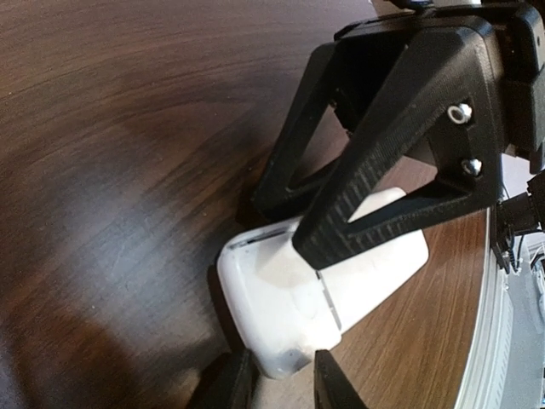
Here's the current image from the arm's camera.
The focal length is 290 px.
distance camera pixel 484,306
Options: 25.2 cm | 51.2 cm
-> 25.2 cm
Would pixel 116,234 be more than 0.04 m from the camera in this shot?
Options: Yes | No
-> Yes
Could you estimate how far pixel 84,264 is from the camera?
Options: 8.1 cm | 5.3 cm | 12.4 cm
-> 8.1 cm
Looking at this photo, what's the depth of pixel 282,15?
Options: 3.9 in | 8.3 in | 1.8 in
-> 8.3 in
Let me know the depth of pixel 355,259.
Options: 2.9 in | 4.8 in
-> 4.8 in
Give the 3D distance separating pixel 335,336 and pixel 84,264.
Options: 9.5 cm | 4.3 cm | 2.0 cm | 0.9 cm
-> 9.5 cm
